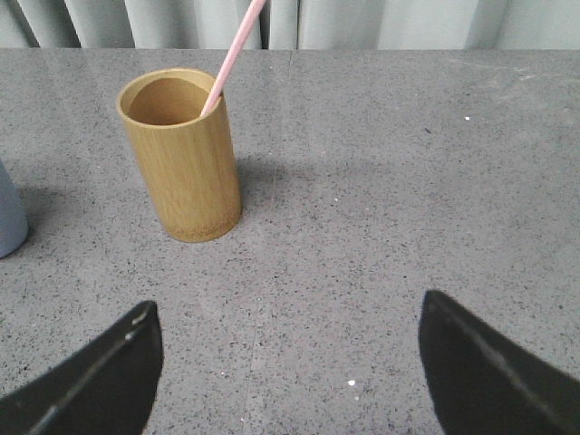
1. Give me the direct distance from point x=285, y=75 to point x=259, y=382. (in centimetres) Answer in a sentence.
Measured point to point, point x=285, y=75 and point x=259, y=382 are 41.2 centimetres apart.
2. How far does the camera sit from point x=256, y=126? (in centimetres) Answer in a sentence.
Point x=256, y=126 lies at roughly 52.2 centimetres from the camera.
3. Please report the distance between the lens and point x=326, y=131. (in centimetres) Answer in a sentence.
The range from the camera to point x=326, y=131 is 51.2 centimetres.
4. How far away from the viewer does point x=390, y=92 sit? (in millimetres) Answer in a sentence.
Seen from the camera, point x=390, y=92 lies at a depth of 563 millimetres.
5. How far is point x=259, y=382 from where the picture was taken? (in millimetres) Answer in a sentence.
The distance from the camera to point x=259, y=382 is 314 millimetres.
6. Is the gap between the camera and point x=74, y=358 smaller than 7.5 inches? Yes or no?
yes
